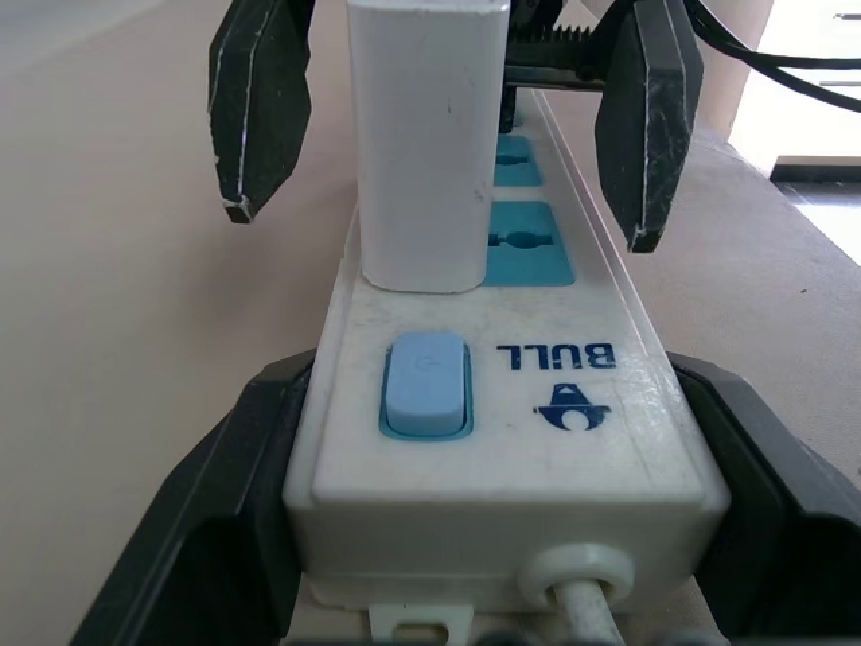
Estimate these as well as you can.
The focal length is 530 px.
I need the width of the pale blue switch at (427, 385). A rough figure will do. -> Around 11 mm.
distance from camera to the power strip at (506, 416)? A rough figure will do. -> Around 75 mm.
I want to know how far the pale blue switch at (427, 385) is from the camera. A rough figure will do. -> Around 74 mm.
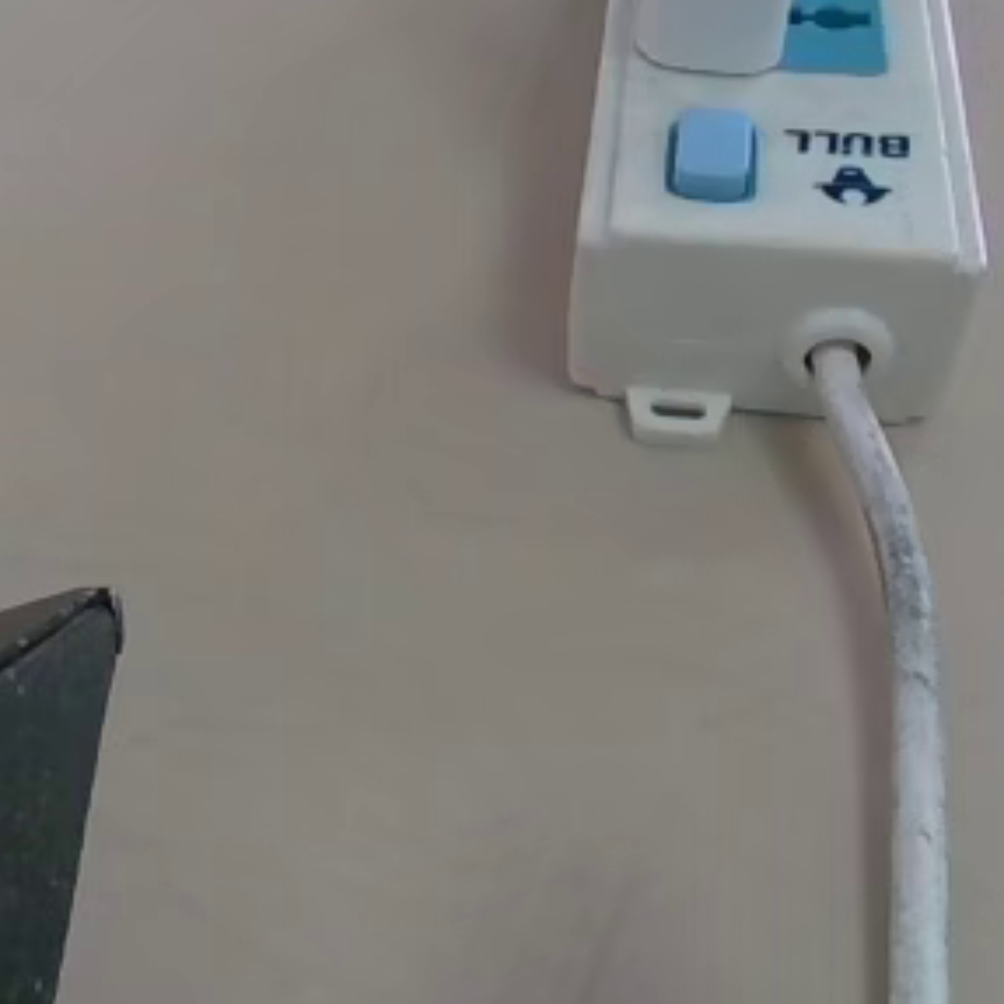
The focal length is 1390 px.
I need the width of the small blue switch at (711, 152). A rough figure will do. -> Around 12 mm.
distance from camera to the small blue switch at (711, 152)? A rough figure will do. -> Around 196 mm.
